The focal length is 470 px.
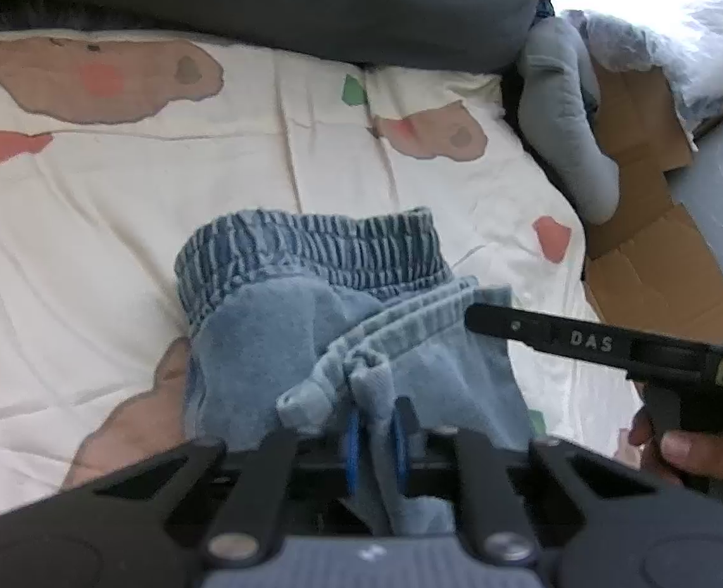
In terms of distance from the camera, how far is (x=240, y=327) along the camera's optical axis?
0.575 feet

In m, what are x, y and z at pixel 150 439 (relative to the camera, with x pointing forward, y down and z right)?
(0.187, 0.064, -0.093)

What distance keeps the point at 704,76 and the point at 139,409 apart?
765 millimetres

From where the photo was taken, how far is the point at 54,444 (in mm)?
154

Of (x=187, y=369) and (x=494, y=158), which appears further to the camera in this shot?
(x=494, y=158)

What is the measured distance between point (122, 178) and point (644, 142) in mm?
701

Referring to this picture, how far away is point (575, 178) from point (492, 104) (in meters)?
0.142

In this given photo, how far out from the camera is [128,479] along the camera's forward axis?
76mm

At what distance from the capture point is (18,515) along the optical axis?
5.7 cm

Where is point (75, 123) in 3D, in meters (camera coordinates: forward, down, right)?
(0.234, -0.103, -0.173)

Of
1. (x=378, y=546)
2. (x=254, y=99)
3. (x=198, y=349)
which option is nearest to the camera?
(x=378, y=546)

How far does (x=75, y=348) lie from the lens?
18.2 centimetres

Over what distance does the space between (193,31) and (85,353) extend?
11.74 inches

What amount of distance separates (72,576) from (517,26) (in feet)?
1.995

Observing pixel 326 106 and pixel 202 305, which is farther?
pixel 326 106

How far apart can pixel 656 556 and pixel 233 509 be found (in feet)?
0.214

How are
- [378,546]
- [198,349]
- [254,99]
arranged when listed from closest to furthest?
[378,546]
[198,349]
[254,99]

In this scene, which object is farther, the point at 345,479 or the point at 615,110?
the point at 615,110

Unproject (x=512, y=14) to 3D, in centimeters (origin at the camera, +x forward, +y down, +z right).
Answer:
(46.4, -32.8, 17.5)

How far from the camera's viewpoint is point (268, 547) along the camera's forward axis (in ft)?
0.195

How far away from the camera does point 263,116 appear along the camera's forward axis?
34.4 centimetres

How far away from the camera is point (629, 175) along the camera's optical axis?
24.92 inches

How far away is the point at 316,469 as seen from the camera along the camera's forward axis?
89 mm
